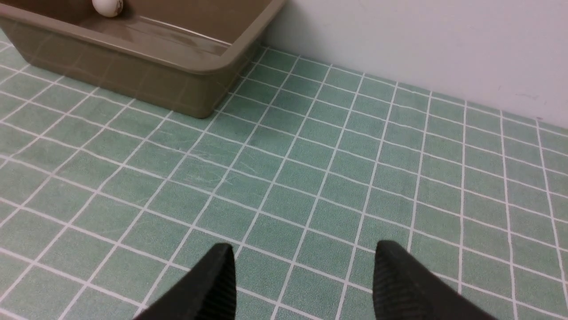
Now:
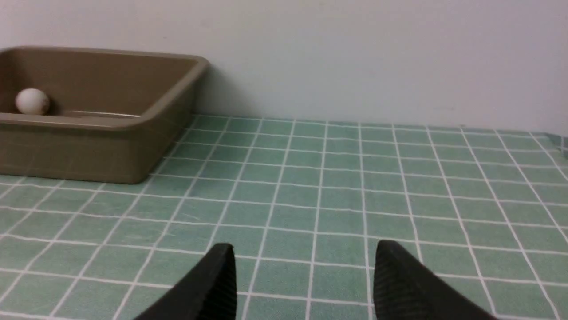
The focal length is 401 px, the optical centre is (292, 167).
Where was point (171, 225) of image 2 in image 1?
[230, 173]
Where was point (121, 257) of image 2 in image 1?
[183, 197]
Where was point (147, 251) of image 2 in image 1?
[207, 196]
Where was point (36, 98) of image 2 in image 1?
[111, 1]
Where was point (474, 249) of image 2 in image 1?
[515, 267]
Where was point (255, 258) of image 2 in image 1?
[303, 228]
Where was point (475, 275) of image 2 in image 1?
[509, 297]
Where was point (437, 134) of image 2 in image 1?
[510, 123]
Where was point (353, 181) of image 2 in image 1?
[411, 163]
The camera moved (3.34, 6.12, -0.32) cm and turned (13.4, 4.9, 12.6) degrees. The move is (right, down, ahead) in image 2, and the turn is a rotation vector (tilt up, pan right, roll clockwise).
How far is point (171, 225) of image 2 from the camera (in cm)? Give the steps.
In image 1: (230, 173)
Lens distortion: small
Without the rotation = (230, 173) rotated by (-13.4, -4.9, -12.6) degrees = (205, 287)
Disparity in y = 287 − 225 = 62 px
Pixels from centre = 287 − 167 = 120 px
Depth = (focal length × move down − pixels from centre × move ahead) ÷ disparity = (401 × 6.12 − 120 × (-0.32)) ÷ 62 = (2454.12 − (-38.4)) ÷ 62 = 2492.52 ÷ 62 = 40.2 cm
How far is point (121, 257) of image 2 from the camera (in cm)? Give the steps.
In image 1: (183, 197)
Lens distortion: small
Without the rotation = (183, 197) rotated by (-13.4, -4.9, -12.6) degrees = (159, 326)
Disparity in y = 326 − 257 = 69 px
Pixels from centre = 326 − 167 = 159 px
Depth = (focal length × move down − pixels from centre × move ahead) ÷ disparity = (401 × 6.12 − 159 × (-0.32)) ÷ 69 = (2454.12 − (-50.88)) ÷ 69 = 2505 ÷ 69 = 36.3 cm
